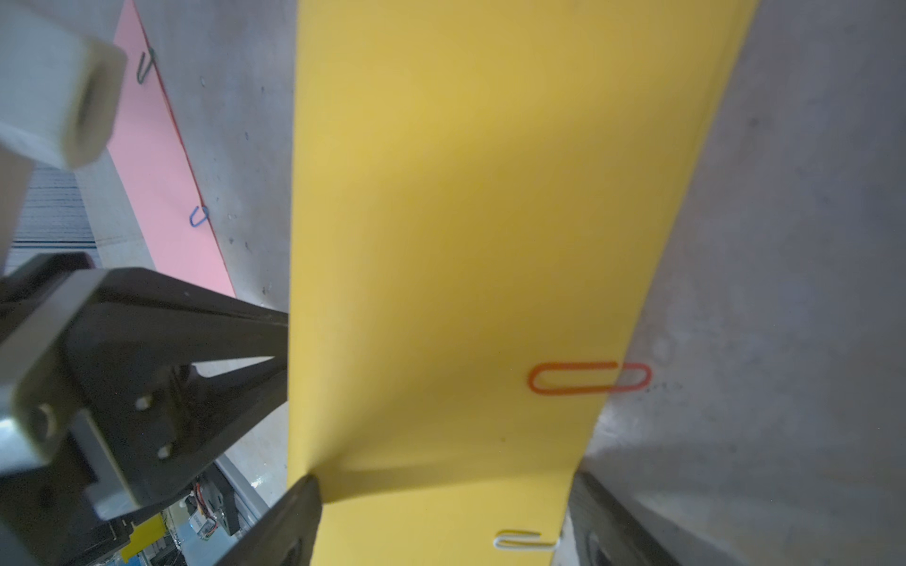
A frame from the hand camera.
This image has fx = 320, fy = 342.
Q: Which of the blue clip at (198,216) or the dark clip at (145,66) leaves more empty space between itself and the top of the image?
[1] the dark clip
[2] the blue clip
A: [2]
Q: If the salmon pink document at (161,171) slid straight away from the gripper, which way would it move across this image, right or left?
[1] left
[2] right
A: [1]
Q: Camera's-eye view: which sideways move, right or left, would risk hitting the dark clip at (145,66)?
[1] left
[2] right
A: [1]
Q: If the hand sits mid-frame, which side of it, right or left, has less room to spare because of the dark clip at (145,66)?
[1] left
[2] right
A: [1]
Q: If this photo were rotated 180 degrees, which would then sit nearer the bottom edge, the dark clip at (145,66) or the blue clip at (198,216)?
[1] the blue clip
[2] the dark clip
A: [2]
